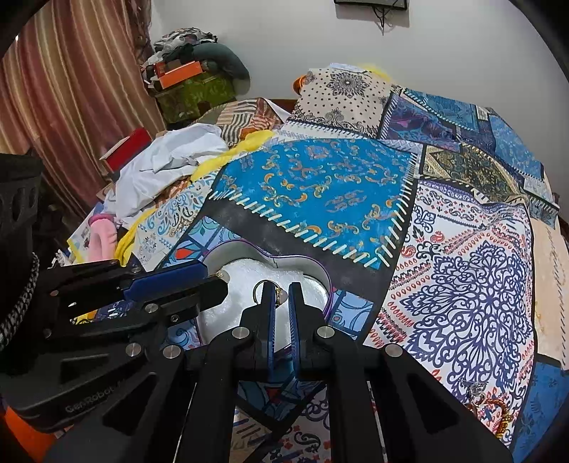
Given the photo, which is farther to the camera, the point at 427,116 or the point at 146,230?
the point at 427,116

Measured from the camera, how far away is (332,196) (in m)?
0.23

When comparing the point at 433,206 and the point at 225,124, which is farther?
the point at 225,124

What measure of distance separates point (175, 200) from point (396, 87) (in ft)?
2.02

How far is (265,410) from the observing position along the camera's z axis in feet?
0.36

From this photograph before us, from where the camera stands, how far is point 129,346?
0.209 feet

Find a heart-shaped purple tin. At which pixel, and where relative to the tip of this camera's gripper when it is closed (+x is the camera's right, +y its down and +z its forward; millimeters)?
(328, 285), offset (33, -3, 13)

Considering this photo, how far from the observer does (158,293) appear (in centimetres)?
10.8

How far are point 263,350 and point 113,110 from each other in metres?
1.86

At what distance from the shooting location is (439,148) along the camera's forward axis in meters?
0.30

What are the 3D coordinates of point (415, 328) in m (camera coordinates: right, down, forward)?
(0.087, 0.059, 0.109)

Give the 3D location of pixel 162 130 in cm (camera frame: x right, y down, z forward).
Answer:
(-91.6, -84.1, 144.1)

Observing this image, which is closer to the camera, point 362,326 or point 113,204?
point 362,326

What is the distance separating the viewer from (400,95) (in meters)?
0.43

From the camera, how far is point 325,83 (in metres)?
0.45

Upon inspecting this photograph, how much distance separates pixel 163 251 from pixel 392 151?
0.38 meters

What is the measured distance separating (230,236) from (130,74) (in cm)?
180.4

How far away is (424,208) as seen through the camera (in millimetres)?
196

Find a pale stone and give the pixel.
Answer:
[279,293]
